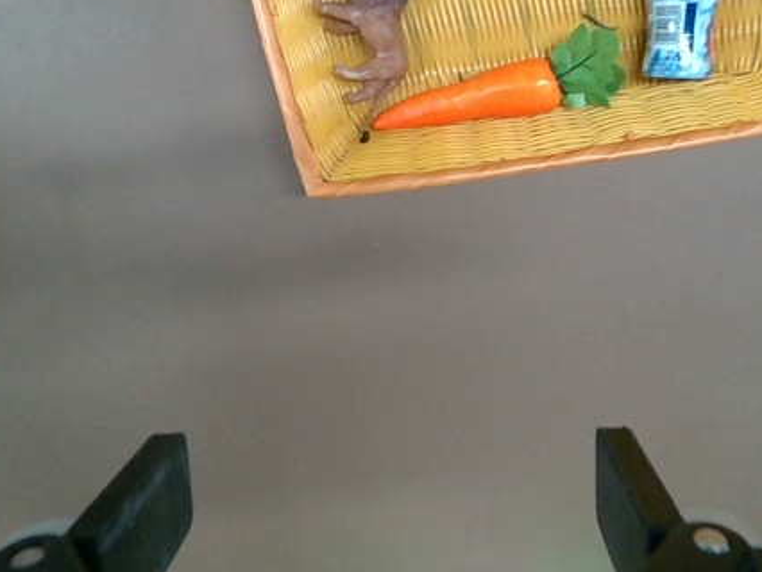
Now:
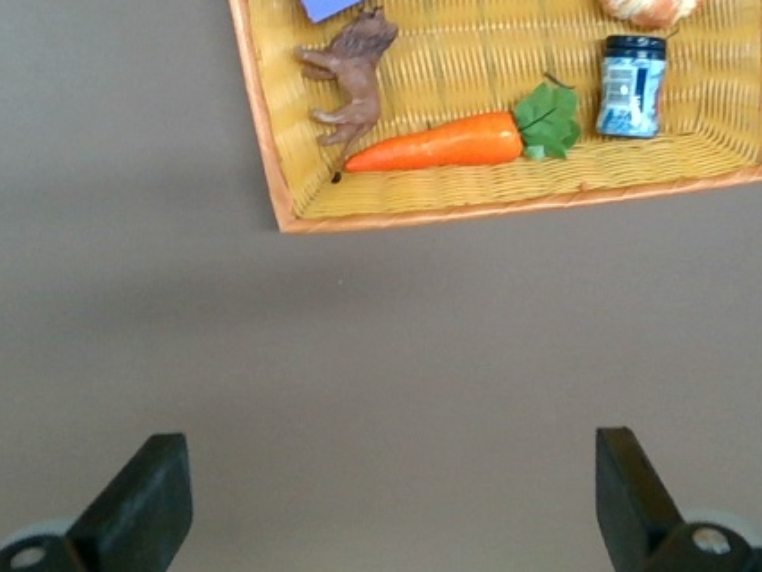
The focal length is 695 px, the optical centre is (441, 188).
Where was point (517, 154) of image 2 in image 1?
[556, 104]
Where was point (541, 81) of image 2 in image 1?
[579, 23]
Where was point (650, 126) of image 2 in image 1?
[701, 66]
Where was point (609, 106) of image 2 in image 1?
[655, 46]
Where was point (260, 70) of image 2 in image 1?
[276, 27]
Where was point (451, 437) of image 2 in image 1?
[497, 401]
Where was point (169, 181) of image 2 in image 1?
[194, 148]
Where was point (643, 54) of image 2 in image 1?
out of view
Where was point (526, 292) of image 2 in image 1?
[571, 250]
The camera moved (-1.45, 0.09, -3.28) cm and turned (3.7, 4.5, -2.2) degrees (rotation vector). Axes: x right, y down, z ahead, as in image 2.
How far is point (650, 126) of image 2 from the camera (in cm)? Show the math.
Same point in image 1: (701, 66)
Lens distortion: small
Corrected for the turn = (701, 66) rotated by (-3.7, -4.5, 2.2) degrees = (642, 123)
Shift in x = 642 - 650 = -8 px, too small to triangulate
Depth by eye ≈ 54.4 cm
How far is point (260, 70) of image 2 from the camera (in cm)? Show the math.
Same point in image 1: (276, 27)
Lens distortion: small
Corrected for the turn = (276, 27) rotated by (-3.7, -4.5, 2.2) degrees = (225, 63)
Shift in x = 225 - 260 = -35 px
Pixels from centre = 225 - 441 = -216 px
Depth = (focal length * move right - pixels from centre * move ahead) / shift = (695 * (-1.45) - (-216) * (-3.28)) / (-35) = (-1007.75 - 708.48) / (-35) = -1716.23 / (-35) = 49.0 cm
